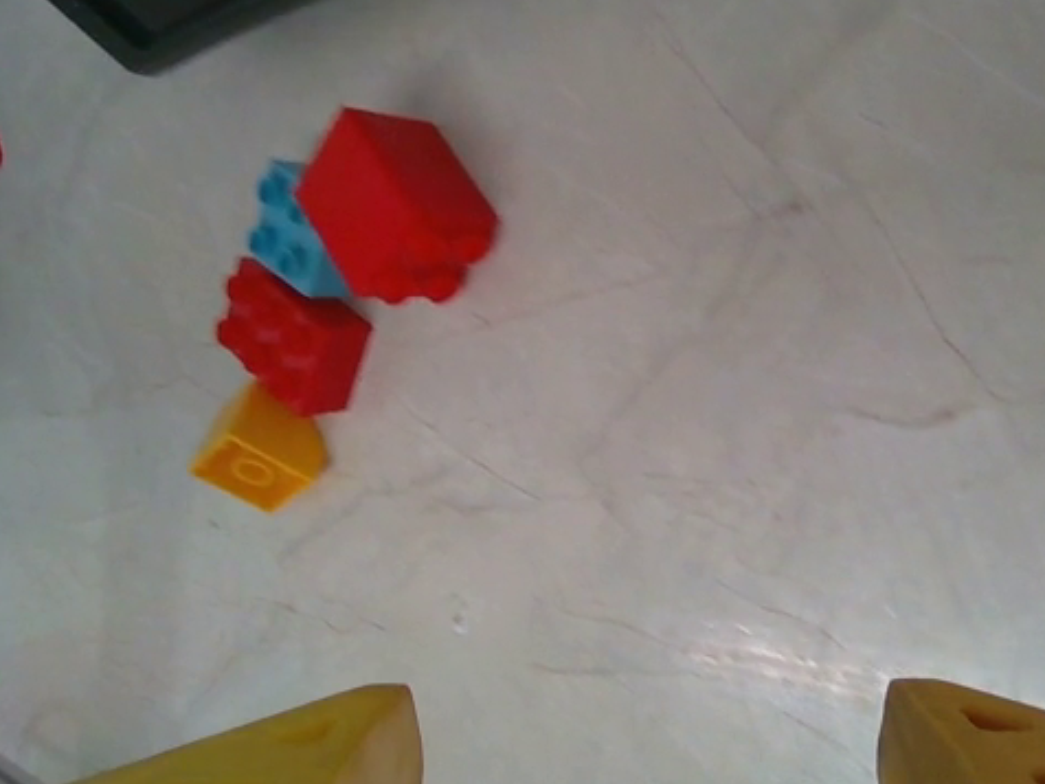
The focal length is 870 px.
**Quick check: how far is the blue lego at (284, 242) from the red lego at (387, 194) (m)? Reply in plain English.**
The blue lego at (284, 242) and the red lego at (387, 194) are 0.065 m apart.

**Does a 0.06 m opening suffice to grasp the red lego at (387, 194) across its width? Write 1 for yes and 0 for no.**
1

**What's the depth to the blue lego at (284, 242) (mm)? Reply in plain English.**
From the viewpoint of this photo, the blue lego at (284, 242) is 260 mm away.

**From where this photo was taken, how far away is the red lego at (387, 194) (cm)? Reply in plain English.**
The estimated depth of the red lego at (387, 194) from the camera is 21.3 cm.

